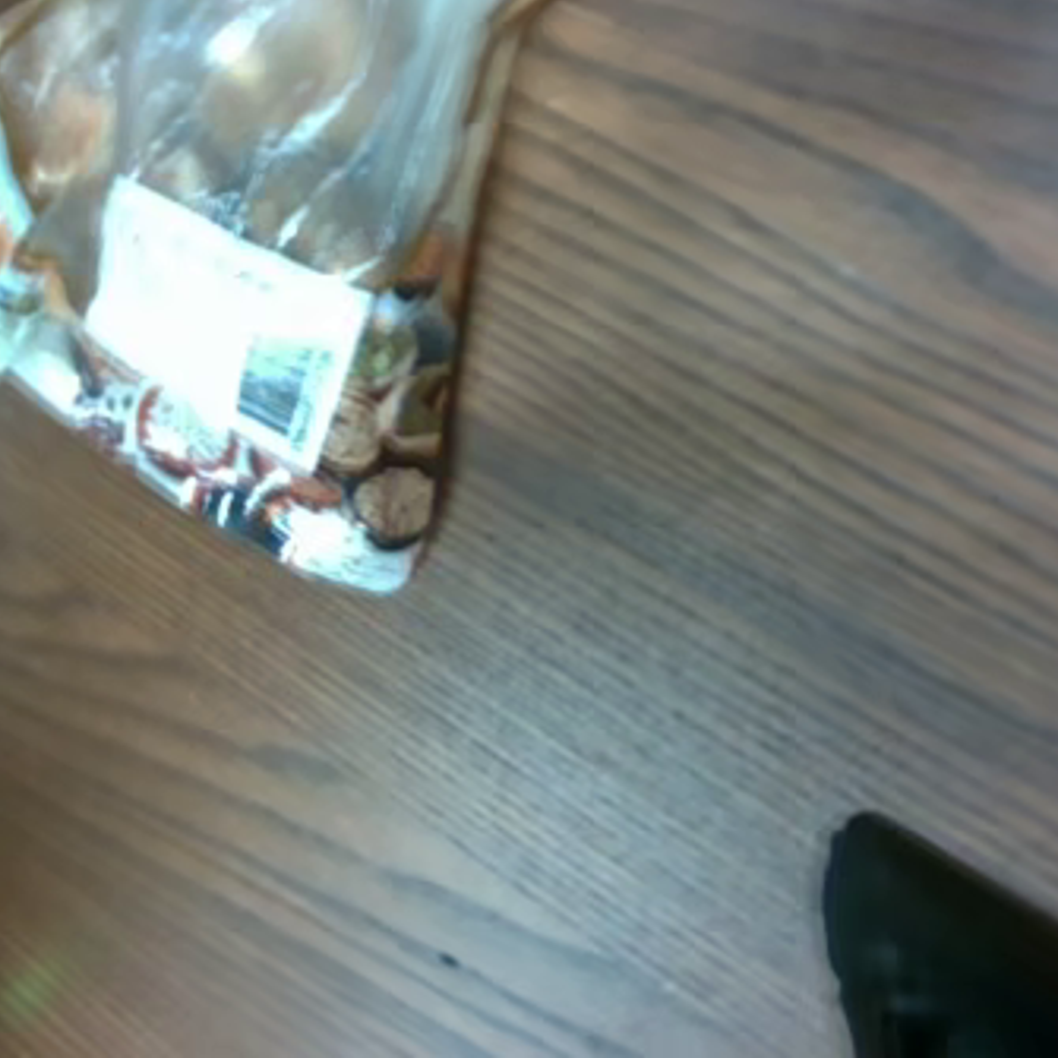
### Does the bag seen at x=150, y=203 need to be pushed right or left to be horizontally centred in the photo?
right

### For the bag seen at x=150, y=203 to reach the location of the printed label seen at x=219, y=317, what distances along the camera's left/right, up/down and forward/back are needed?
right 0.011 m, down 0.019 m, forward 0.003 m

